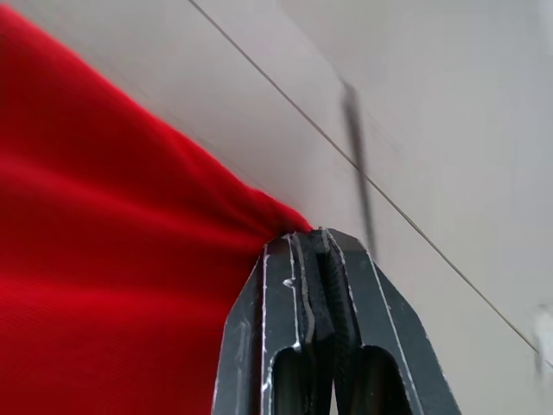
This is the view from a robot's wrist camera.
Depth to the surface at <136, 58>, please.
8.9 centimetres

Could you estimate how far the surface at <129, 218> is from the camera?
8.1 centimetres

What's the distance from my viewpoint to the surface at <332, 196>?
11.6 centimetres

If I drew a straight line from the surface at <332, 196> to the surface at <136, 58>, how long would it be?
7.2 centimetres

